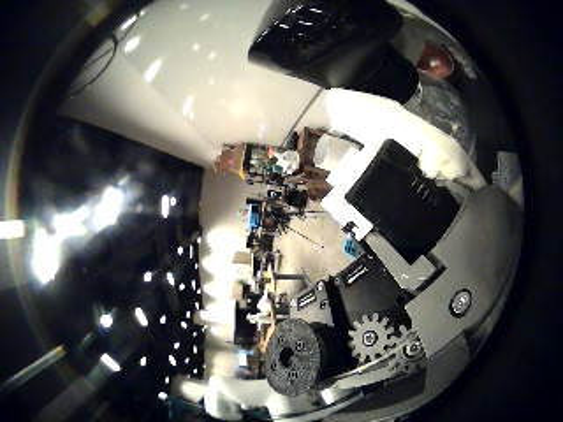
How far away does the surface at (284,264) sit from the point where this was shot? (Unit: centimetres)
Approximately 377.9 centimetres.

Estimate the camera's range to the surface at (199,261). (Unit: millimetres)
Looks like 5775 millimetres.

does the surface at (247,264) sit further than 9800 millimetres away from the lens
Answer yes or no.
No

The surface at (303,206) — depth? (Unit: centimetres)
Somewhere near 302.1 centimetres.

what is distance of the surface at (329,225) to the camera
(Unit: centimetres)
194.9 centimetres.

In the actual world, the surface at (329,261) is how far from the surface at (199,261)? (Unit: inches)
Straight line: 253.6 inches.

